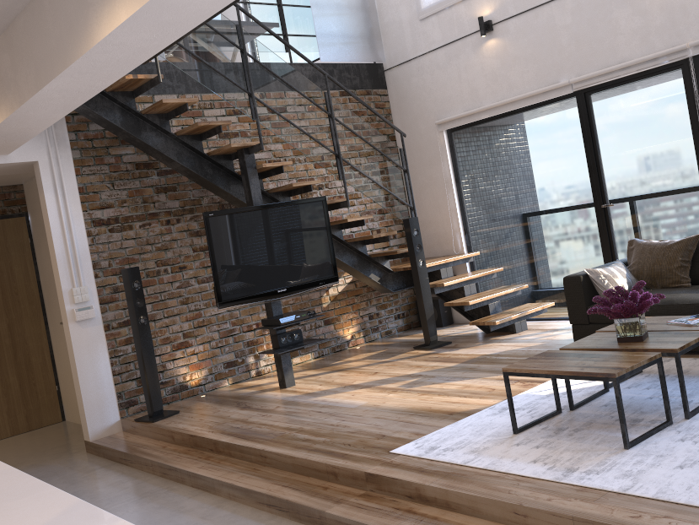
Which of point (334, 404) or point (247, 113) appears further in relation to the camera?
point (247, 113)

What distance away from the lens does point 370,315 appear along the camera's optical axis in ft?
25.9

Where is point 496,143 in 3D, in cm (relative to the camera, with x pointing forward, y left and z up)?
(741, -145, 117)

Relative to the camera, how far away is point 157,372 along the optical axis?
5.89 meters

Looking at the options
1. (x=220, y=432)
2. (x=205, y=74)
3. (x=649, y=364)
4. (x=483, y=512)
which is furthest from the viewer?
(x=205, y=74)

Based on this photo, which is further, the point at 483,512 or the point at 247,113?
the point at 247,113

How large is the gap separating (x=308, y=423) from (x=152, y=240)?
2392 mm

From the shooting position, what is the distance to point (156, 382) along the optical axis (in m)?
5.87

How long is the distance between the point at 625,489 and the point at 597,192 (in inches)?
163

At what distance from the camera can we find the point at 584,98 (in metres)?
6.60

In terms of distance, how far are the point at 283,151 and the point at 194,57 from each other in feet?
5.94

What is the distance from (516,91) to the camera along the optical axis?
278 inches

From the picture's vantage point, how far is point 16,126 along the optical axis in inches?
185

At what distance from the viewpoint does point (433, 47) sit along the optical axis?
7.71 metres

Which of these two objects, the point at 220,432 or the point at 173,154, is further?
the point at 173,154

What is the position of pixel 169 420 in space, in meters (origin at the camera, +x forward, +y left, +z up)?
(5.70, 1.37, -1.21)

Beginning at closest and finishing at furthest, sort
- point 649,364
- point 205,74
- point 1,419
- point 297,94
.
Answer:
1. point 649,364
2. point 205,74
3. point 297,94
4. point 1,419

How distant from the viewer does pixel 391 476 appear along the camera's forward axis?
142 inches

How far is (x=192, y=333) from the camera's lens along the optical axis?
6546 millimetres

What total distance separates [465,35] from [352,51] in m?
1.24

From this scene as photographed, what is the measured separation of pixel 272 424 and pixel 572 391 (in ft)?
6.36

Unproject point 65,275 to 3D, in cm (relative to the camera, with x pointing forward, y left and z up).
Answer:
(587, 226, -10)

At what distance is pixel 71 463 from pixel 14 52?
125 inches
